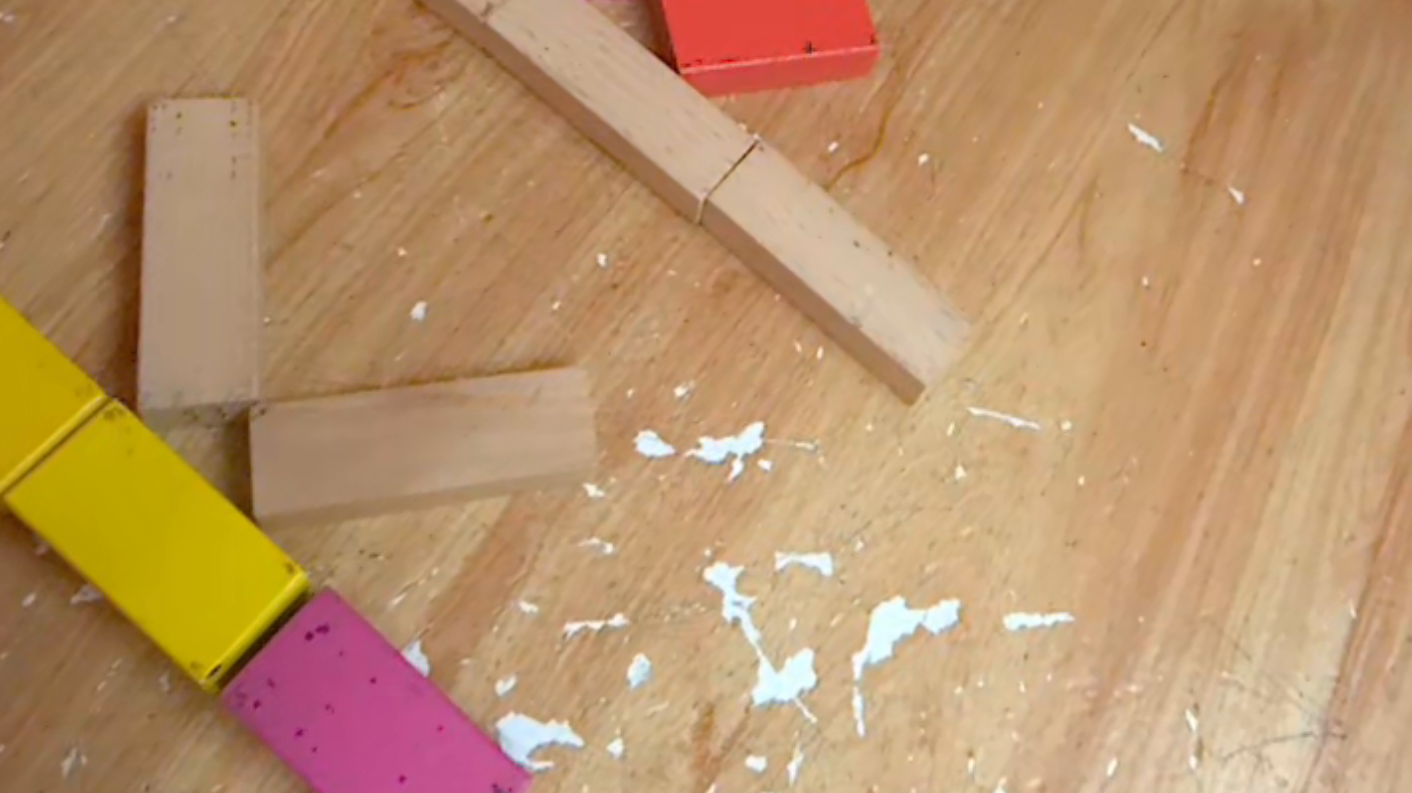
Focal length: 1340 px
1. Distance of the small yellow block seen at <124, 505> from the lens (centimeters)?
28.6 centimetres
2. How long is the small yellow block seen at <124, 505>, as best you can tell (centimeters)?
5.9 centimetres
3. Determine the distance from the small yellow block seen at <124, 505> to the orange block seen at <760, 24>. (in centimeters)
19.5 centimetres
